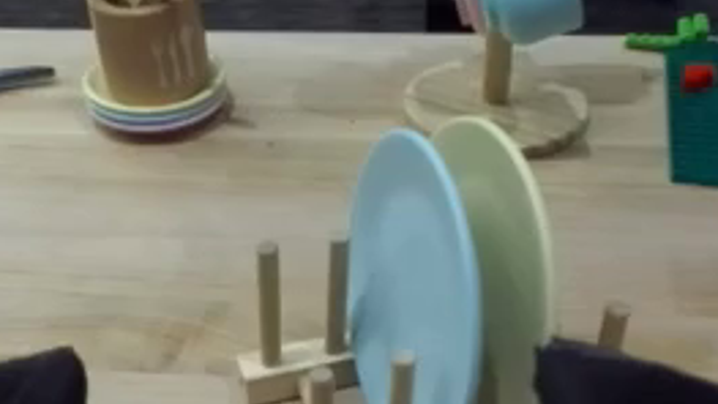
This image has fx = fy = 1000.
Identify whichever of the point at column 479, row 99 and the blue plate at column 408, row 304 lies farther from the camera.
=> point at column 479, row 99
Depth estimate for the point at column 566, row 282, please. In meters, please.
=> 0.450
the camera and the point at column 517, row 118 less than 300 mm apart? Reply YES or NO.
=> NO
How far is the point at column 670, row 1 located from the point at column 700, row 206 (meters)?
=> 2.251
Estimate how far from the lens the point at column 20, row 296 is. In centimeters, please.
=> 43.7
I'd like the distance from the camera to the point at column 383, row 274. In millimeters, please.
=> 361
